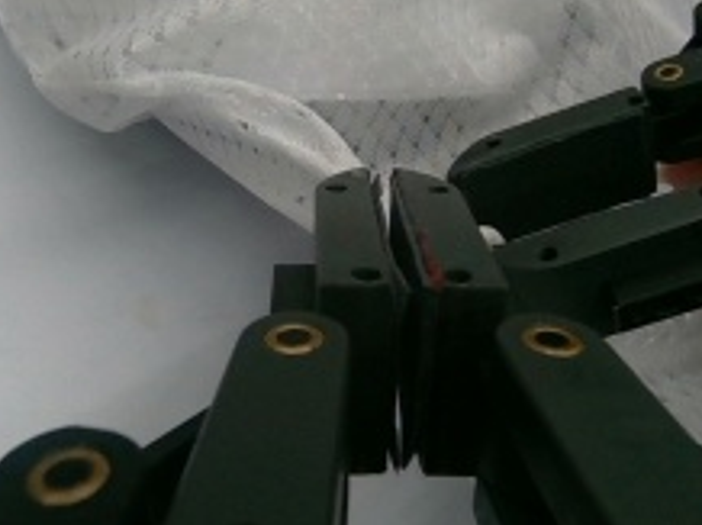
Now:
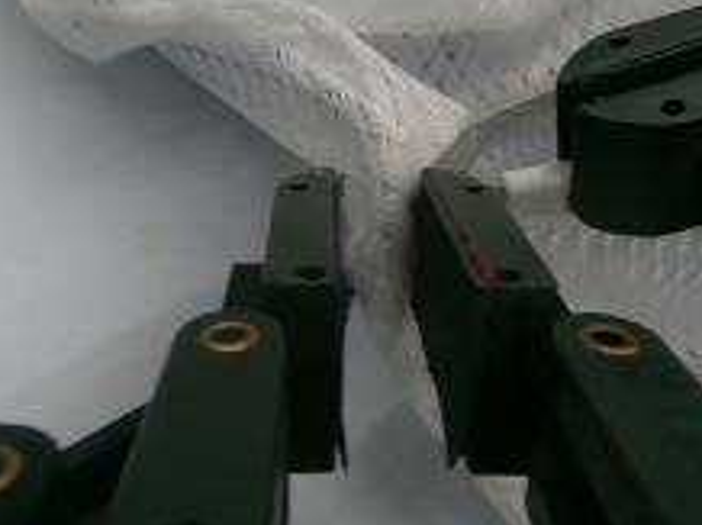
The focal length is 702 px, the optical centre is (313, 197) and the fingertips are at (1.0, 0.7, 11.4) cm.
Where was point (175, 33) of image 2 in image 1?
[166, 106]
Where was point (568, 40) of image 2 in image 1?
[539, 104]
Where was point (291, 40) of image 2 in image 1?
[265, 115]
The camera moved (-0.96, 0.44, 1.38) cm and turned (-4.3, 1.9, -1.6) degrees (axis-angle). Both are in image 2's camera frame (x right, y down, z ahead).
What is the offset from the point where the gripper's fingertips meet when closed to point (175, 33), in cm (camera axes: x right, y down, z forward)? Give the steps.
Match in image 1: (166, 106)
Lens distortion: small
With the camera's turn undone = (166, 106) rotated by (4.3, -1.9, 1.6) degrees = (143, 46)
Parallax in x = 143 − 175 = -32 px
Pixels from centre = 143 − 313 = -170 px
Depth = (focal length × move right − pixels from centre × move ahead) / parallax = (702 × (-0.96) − (-170) × 1.38) / (-32) = (-673.92 − (-234.6)) / (-32) = -439.32 / (-32) = 13.7 cm
Right of the camera = (x − centre x) × depth / focal length = (175 − 313) × 13.7 / 702 = -2.7 cm
Down from the camera = (y − centre y) × depth / focal length = (33 − 197) × 13.7 / 702 = -3.2 cm
Offset = (right, down, depth) − fingertips = (-2.7, -3.2, 13.7) − (1.0, 0.7, 11.4) = (-3.7, -3.9, 2.3) cm
Between the fingers? no
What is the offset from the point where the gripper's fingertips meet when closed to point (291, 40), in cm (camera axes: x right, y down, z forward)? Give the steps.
Match in image 1: (265, 115)
Lens distortion: small
With the camera's turn undone = (265, 115) rotated by (4.3, -1.9, 1.6) degrees = (244, 59)
Parallax in x = 244 − 291 = -47 px
Pixels from centre = 244 − 313 = -69 px
Depth = (focal length × move right − pixels from centre × move ahead) / parallax = (702 × (-0.96) − (-69) × 1.38) / (-47) = (-673.92 − (-95.22)) / (-47) = -578.7 / (-47) = 12.3 cm
Right of the camera = (x − centre x) × depth / focal length = (291 − 313) × 12.3 / 702 = -0.4 cm
Down from the camera = (y − centre y) × depth / focal length = (40 − 197) × 12.3 / 702 = -2.8 cm
Offset = (right, down, depth) − fingertips = (-0.4, -2.8, 12.3) − (1.0, 0.7, 11.4) = (-1.4, -3.5, 0.9) cm
Between the fingers? no
